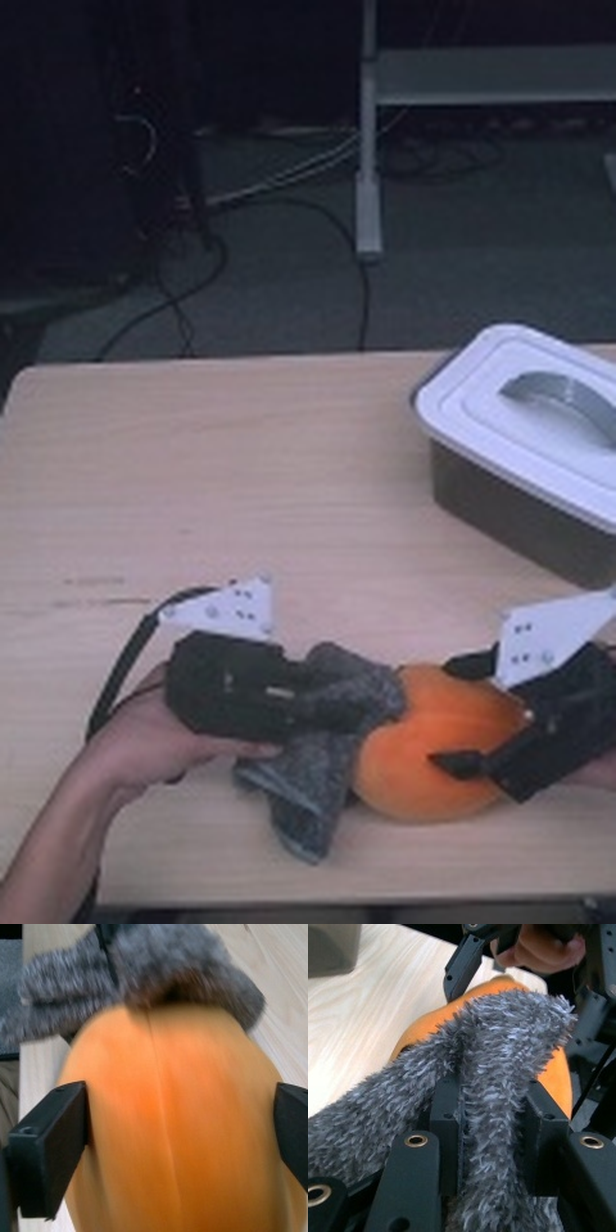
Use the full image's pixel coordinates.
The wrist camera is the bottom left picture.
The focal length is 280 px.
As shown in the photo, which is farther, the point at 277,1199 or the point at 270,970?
the point at 270,970

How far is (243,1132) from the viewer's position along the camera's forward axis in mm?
85

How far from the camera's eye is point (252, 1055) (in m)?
0.10

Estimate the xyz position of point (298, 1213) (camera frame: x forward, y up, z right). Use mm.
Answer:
(94, -46, 49)

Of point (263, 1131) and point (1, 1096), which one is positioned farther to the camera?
point (1, 1096)

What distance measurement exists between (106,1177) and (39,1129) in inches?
1.16

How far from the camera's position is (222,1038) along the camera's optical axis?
9.7cm

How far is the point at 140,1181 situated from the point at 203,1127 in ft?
0.08

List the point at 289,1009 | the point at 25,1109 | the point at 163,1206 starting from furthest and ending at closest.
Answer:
the point at 289,1009, the point at 25,1109, the point at 163,1206

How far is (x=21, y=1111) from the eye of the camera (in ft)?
0.68

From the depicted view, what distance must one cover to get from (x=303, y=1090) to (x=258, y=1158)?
1.04 inches

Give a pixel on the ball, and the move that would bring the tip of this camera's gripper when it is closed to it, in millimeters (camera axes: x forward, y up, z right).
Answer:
(175, 1117), offset (-30, -3, -1)

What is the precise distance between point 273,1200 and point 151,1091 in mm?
49

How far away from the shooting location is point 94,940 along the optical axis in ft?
0.43

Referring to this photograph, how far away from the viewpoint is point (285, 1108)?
0.09m

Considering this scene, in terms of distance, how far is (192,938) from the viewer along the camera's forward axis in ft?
0.33

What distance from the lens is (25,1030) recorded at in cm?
14.2

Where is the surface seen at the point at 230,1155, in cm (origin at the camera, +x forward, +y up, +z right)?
(8.2, -2.3, 2.3)

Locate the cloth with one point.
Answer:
(136, 968)
